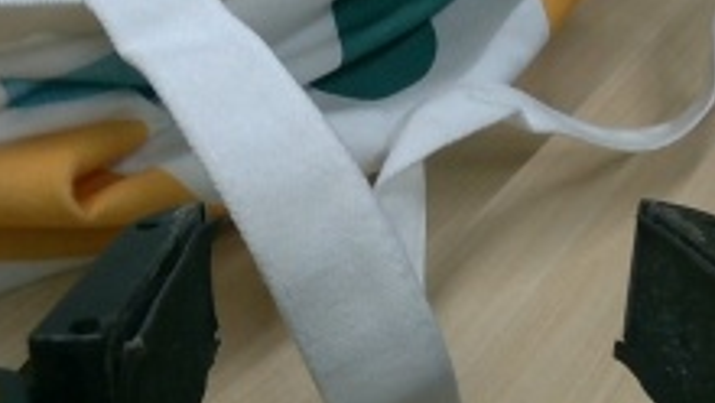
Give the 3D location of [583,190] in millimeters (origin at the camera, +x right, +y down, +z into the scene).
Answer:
(82, -4, 254)

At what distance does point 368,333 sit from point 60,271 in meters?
0.130

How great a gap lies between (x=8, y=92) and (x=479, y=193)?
154 millimetres

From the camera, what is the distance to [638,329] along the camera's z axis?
0.097 metres

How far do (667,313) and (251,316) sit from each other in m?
0.142

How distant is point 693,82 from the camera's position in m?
0.299

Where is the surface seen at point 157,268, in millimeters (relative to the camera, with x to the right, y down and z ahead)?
(-23, 8, 82)

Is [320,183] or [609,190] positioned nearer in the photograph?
[320,183]

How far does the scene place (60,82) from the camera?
15.8cm

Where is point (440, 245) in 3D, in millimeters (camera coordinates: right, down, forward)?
(27, 14, 233)

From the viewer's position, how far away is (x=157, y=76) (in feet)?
0.416

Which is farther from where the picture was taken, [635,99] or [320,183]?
[635,99]

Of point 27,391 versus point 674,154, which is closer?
point 27,391

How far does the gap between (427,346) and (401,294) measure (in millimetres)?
11

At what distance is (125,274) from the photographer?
0.264 feet

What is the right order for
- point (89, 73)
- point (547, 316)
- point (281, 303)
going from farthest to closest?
point (547, 316), point (89, 73), point (281, 303)

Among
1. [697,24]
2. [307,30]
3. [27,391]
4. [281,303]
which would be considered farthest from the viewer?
[697,24]

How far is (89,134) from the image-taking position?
16.0 centimetres

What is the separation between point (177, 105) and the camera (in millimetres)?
123

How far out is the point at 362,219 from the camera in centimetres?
11.8

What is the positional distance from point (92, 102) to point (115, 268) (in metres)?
0.094

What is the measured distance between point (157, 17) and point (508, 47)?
0.127 metres

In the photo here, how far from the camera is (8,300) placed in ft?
0.674
